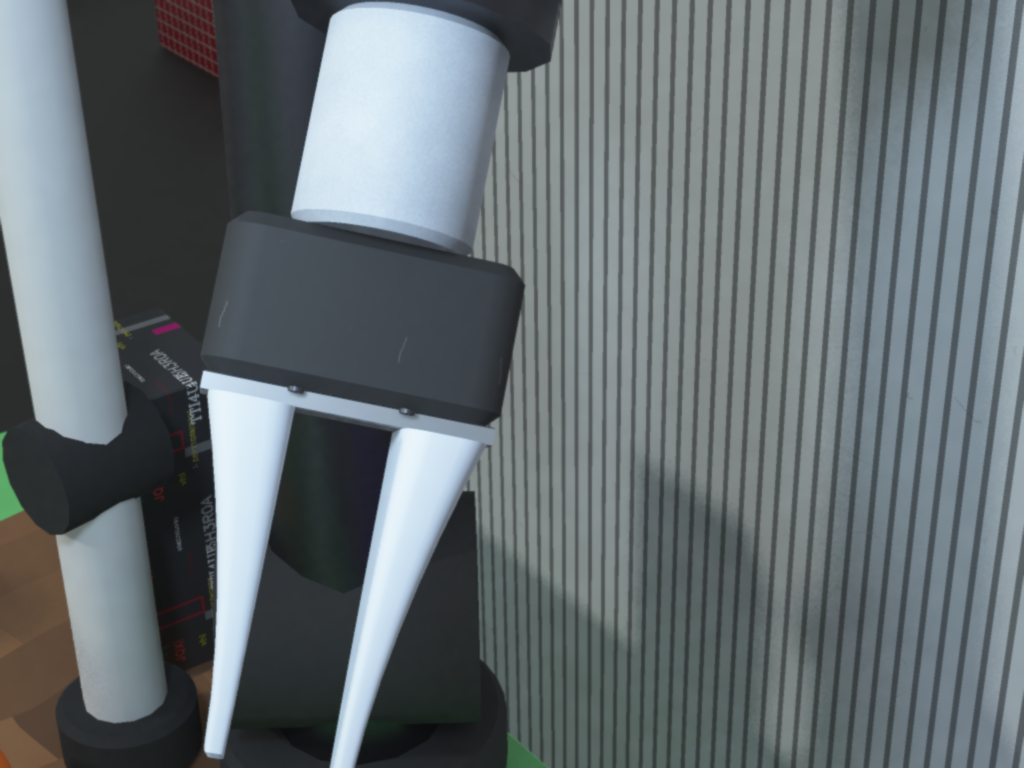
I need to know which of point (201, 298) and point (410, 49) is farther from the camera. Point (201, 298) lies farther out.
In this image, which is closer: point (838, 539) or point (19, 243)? Point (19, 243) is the nearer one.
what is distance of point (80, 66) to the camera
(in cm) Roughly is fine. Approximately 432 centimeters.
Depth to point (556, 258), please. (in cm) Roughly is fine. 115 centimeters.
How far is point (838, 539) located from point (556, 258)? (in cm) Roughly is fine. Close to 26 centimeters.
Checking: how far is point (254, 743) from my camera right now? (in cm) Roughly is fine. Approximately 89 centimeters.
